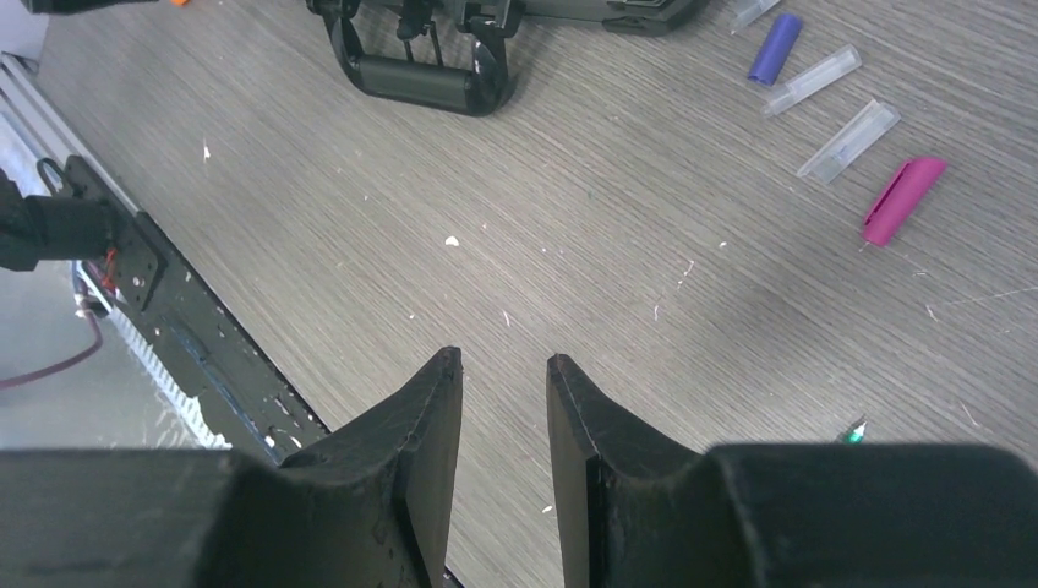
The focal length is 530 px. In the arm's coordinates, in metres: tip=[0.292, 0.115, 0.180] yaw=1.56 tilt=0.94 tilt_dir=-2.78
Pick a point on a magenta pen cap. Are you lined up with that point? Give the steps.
Magenta pen cap: at (921, 170)
Going straight down, the gripper lands at: (640, 326)
Offset right in the picture ≈ 0.126 m
Offset up in the picture ≈ 0.071 m
Picture right, in the arm's axes = (cos(yaw), sin(yaw)) = (cos(1.56), sin(1.56)) = (0.011, 1.000)
Picture up, in the arm's axes = (-sin(yaw), cos(yaw)) = (-1.000, 0.011)
Move = offset right · picture right + offset up · picture up = 0.126 · (0.011, 1.000) + 0.071 · (-1.000, 0.011) = (-0.070, 0.127) m
Goal = tip + move = (0.292, 0.115) + (-0.070, 0.127) = (0.222, 0.242) m
Distance to move = √((-0.070)² + 0.127²) = 0.145 m
Lined up (within 0.02 m)? 0.145 ≥ 0.02, so no
